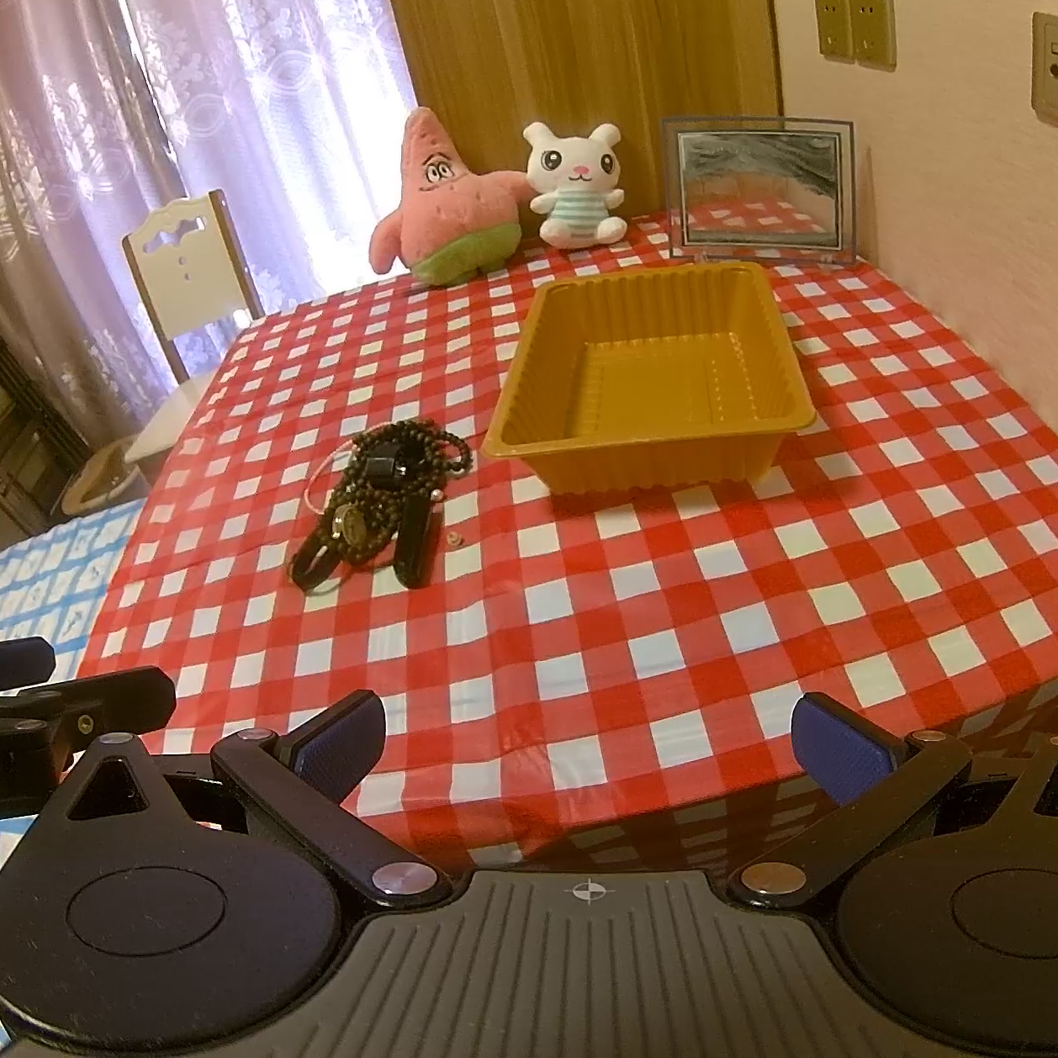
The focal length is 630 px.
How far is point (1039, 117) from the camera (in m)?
0.29
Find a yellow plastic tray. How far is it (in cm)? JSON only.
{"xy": [648, 376], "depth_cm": 53.8}
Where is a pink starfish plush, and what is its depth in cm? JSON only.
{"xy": [456, 220], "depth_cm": 68.6}
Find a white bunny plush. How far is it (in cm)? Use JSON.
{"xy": [573, 175], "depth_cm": 69.7}
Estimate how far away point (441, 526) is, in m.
0.46
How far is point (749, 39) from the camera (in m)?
0.64
